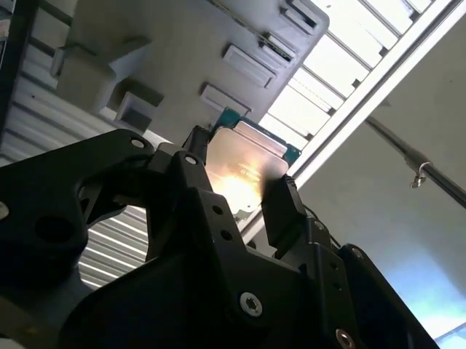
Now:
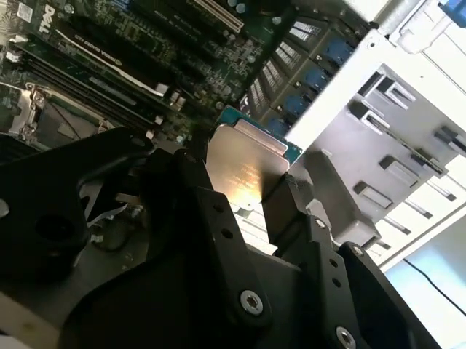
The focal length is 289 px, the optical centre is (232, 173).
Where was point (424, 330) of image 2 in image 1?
on the gripper
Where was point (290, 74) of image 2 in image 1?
out of view
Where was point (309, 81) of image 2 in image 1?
out of view
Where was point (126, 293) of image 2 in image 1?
on the gripper
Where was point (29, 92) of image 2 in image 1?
out of view
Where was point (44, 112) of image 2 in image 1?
out of view
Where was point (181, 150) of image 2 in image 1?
on the gripper
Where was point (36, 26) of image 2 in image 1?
out of view
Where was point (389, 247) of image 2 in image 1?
hidden
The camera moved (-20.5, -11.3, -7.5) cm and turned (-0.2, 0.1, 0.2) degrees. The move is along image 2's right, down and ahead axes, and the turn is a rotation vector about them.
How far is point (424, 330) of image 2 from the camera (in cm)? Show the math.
Same point in image 1: it moves with the camera, so can't triangulate
Depth ≈ 8.5 cm
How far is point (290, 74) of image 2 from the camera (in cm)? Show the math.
Same point in image 1: out of view, so can't triangulate
Depth ≈ 19.9 cm
